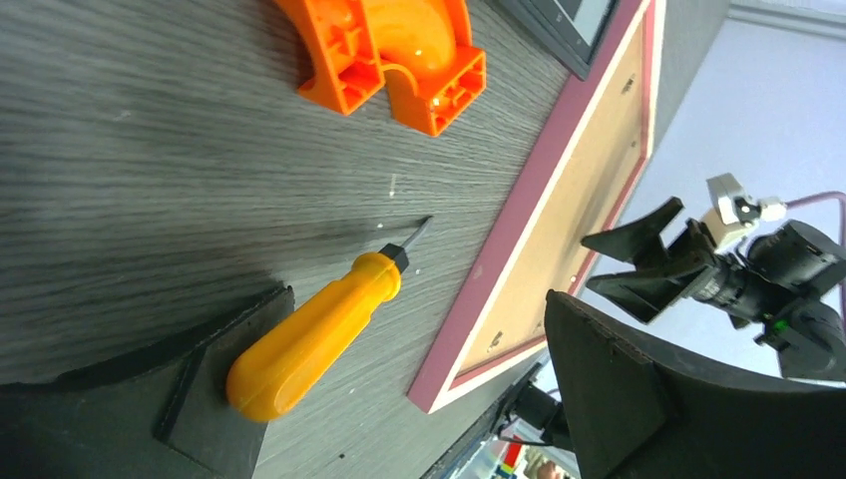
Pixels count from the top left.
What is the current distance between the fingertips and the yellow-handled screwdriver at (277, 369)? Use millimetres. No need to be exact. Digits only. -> 57
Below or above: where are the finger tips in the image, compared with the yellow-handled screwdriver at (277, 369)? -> above
